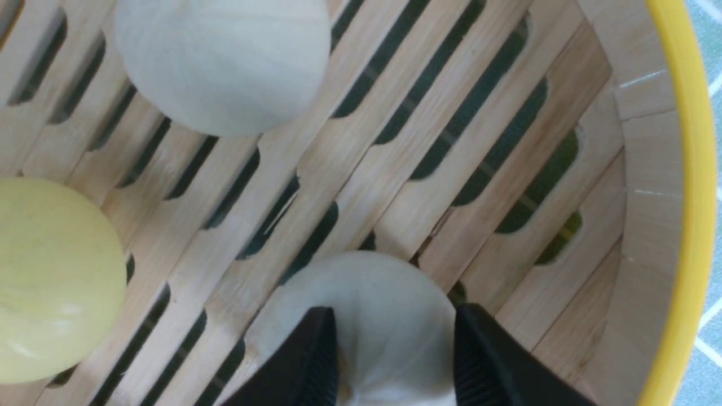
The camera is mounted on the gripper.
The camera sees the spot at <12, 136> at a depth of 15.7 cm.
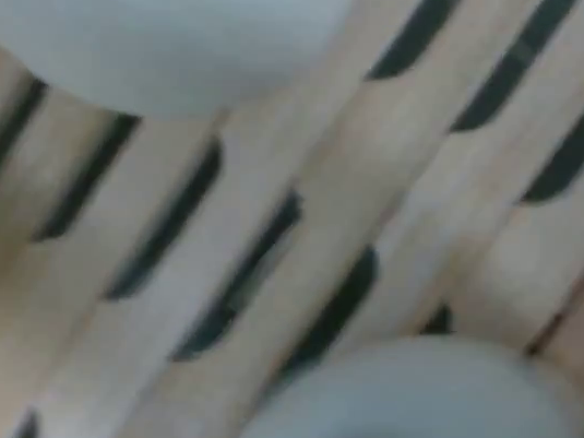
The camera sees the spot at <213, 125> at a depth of 14.9 cm.
